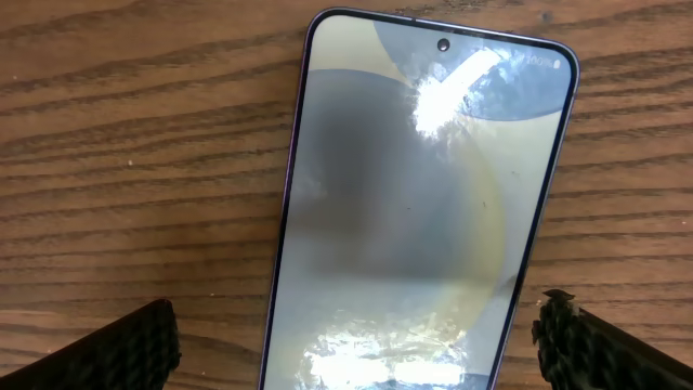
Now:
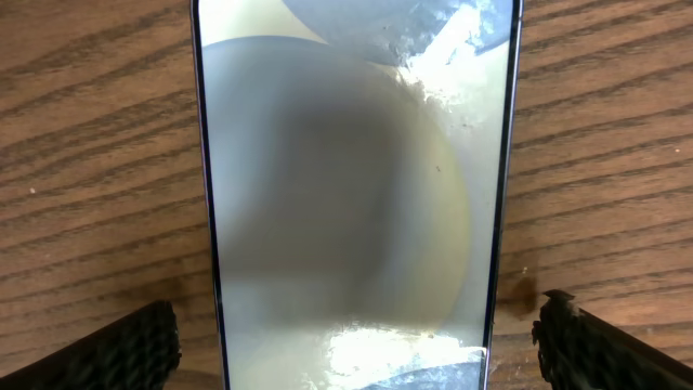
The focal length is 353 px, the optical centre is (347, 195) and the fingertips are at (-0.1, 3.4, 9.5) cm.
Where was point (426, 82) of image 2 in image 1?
[487, 132]
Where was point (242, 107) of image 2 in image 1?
[330, 125]
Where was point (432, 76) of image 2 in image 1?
[494, 128]
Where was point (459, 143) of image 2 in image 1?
[506, 186]
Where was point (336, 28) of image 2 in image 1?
[422, 75]
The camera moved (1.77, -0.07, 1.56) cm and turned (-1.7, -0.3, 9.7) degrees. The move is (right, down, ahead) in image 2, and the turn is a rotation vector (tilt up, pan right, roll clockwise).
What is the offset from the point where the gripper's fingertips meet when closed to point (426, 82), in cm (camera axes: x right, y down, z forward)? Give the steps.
In image 1: (487, 132)
Lens distortion: small
Corrected for the turn = (487, 132) rotated by (1.7, 0.3, -9.7) degrees = (476, 98)
Parallax in x = 476 - 426 = 50 px
Pixels from centre = 476 - 347 = 129 px
Depth = (focal length * move right - pixels from centre * move ahead) / parallax = (353 * 1.77 - 129 * 1.56) / 50 = (624.81 - 201.24) / 50 = 423.57 / 50 = 8.5 cm
Right of the camera = (x - centre x) * depth / focal length = (426 - 347) * 8.5 / 353 = 1.9 cm
Down from the camera = (y - centre y) * depth / focal length = (82 - 195) * 8.5 / 353 = -2.7 cm
Offset = (right, down, depth) - fingertips = (1.9, -2.7, 8.5) - (-0.1, 3.4, 9.5) = (2.0, -6.1, -1.0) cm
Between the fingers? no
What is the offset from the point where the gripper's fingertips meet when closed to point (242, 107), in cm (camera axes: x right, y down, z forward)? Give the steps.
In image 1: (330, 125)
Lens distortion: small
Corrected for the turn = (330, 125) rotated by (1.7, 0.3, -9.7) degrees = (319, 118)
Parallax in x = 319 - 242 = 77 px
Pixels from centre = 319 - 347 = -28 px
Depth = (focal length * move right - pixels from centre * move ahead) / parallax = (353 * 1.77 - (-28) * 1.56) / 77 = (624.81 - (-43.68)) / 77 = 668.49 / 77 = 8.7 cm
Right of the camera = (x - centre x) * depth / focal length = (242 - 347) * 8.7 / 353 = -2.6 cm
Down from the camera = (y - centre y) * depth / focal length = (107 - 195) * 8.7 / 353 = -2.2 cm
Offset = (right, down, depth) - fingertips = (-2.6, -2.2, 8.7) - (-0.1, 3.4, 9.5) = (-2.5, -5.6, -0.8) cm
Between the fingers? no
